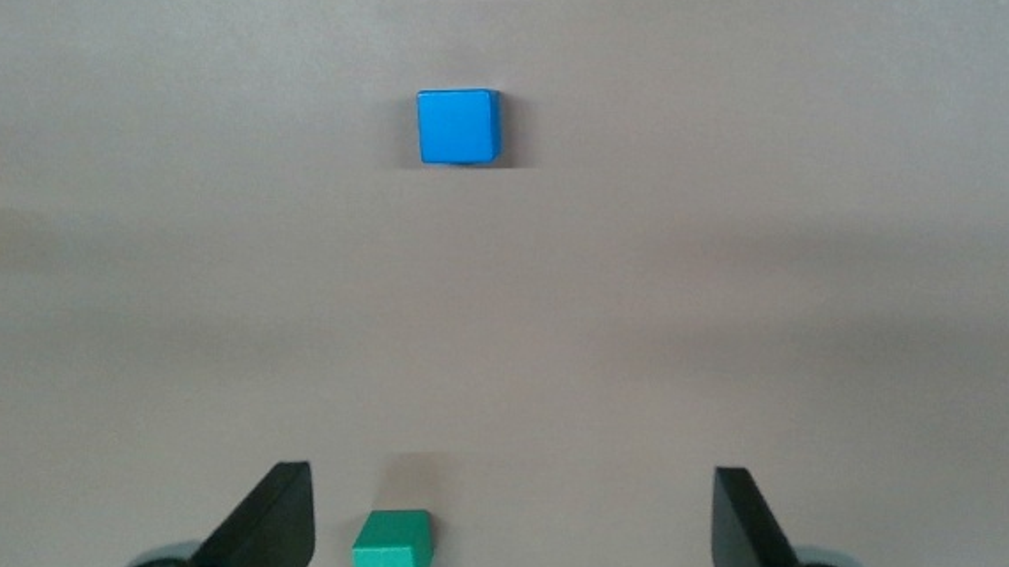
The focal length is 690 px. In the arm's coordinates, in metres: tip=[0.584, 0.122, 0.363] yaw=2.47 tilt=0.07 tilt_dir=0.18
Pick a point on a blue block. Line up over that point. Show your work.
Blue block: at (461, 121)
Spot straight below the gripper: (567, 233)
Offset right in the picture ≈ -0.070 m
Offset up in the picture ≈ 0.086 m
Picture right, in the arm's axes = (cos(yaw), sin(yaw)) = (cos(2.47), sin(2.47)) = (-0.783, 0.622)
Picture up, in the arm's axes = (-sin(yaw), cos(yaw)) = (-0.622, -0.783)
Move = offset right × picture right + offset up × picture up = -0.070 × (-0.783, 0.622) + 0.086 × (-0.622, -0.783) = (0.001, -0.111) m
Target = tip + move = (0.584, 0.122) + (0.001, -0.111) = (0.585, 0.011) m
Length of the move = √(0.001² + (-0.111)²) = 0.111 m
Already lined up (within 0.02 m)? 0.111 ≥ 0.02, so no
